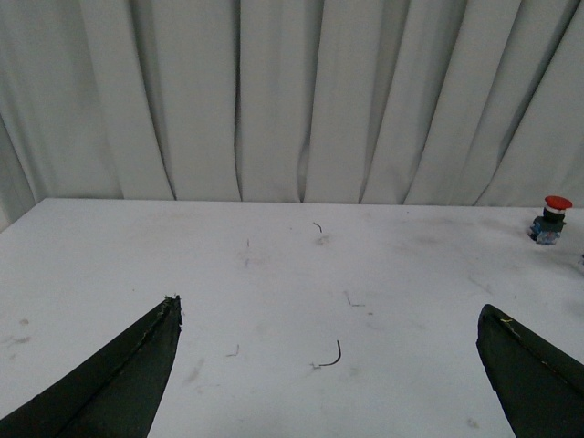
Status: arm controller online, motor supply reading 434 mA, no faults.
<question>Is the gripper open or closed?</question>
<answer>Open</answer>
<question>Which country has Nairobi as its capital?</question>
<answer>Nairobi is the capital of Kenya.</answer>
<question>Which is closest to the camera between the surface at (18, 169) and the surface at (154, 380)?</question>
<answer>The surface at (154, 380), I think.</answer>
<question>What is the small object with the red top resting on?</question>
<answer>It is resting on the white table.</answer>
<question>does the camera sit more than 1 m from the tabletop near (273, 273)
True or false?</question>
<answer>False.</answer>
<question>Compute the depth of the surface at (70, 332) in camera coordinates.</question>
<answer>It's 0.381 m away.</answer>
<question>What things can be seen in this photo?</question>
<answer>A white table, a grey curtain, black gripper fingers, a small red-topped object</answer>
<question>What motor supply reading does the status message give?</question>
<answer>The motor supply reading is 434 mA.</answer>
